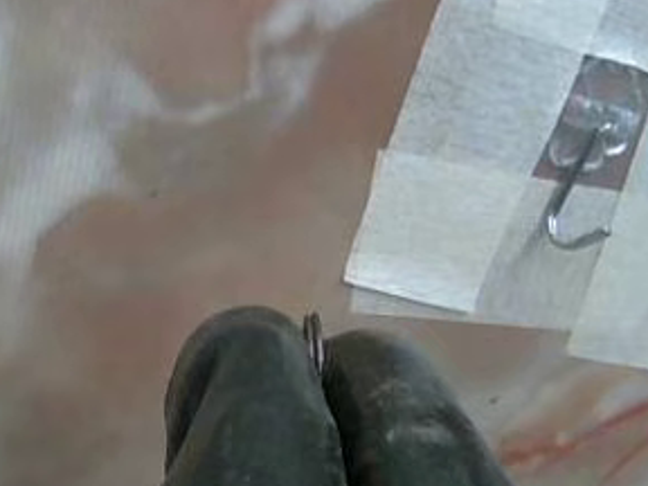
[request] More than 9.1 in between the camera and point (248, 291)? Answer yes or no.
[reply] no
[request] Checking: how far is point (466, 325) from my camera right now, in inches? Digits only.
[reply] 8.2
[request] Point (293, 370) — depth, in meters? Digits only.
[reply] 0.080
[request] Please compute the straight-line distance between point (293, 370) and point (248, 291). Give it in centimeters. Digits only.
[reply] 10.1
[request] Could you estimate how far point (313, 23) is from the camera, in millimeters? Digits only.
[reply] 164
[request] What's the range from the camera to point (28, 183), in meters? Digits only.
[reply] 0.153
